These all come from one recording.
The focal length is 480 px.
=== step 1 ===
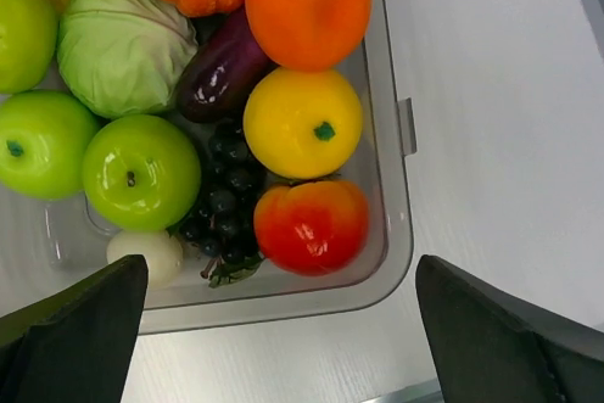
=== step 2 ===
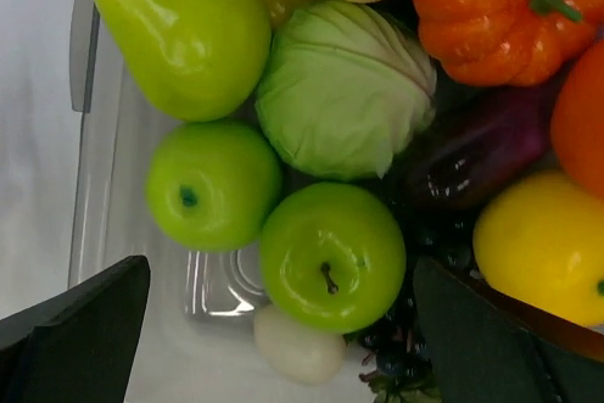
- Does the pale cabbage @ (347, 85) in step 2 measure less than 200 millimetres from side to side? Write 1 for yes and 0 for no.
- 1
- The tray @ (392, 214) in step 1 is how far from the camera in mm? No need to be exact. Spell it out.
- two hundred ninety millimetres
